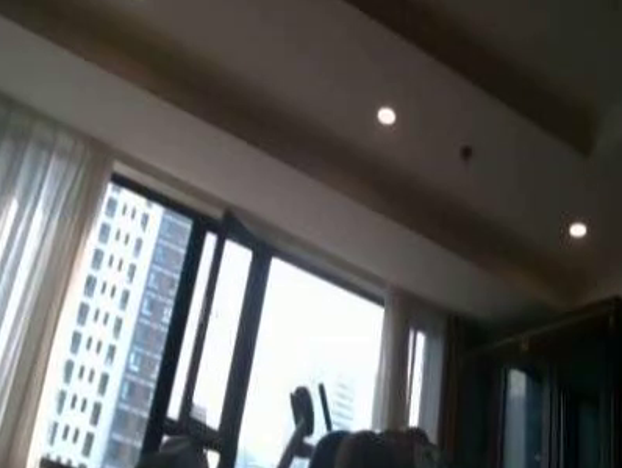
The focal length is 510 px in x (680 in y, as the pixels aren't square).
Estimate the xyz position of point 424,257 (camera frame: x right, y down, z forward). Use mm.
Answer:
(839, 139, 3875)

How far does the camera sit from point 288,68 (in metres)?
2.981

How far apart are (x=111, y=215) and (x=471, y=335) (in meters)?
3.226

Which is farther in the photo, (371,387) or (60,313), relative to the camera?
(371,387)

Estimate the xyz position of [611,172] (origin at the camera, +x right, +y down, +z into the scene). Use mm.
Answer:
(1697, -251, 3011)

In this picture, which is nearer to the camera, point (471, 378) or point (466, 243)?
point (466, 243)

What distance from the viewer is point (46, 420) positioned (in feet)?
10.742

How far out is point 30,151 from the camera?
3627mm

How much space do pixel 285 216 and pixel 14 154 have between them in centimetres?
200.3

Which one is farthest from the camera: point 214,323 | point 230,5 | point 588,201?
point 214,323

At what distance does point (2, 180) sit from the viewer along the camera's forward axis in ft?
11.472

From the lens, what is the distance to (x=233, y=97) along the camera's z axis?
3.236 metres

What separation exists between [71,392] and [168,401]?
698 millimetres

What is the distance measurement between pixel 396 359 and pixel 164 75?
2.584 meters

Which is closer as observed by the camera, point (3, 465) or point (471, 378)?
point (3, 465)

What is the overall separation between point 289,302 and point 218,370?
0.806 metres

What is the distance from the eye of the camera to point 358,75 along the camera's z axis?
2901 millimetres

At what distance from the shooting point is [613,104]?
2835 mm

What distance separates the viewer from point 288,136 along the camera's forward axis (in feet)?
11.035

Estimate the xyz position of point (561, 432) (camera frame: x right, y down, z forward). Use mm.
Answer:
(1615, 966, 3306)

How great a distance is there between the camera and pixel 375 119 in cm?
315.3

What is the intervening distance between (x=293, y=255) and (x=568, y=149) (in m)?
2.218

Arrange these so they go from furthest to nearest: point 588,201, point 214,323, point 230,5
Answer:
1. point 214,323
2. point 588,201
3. point 230,5
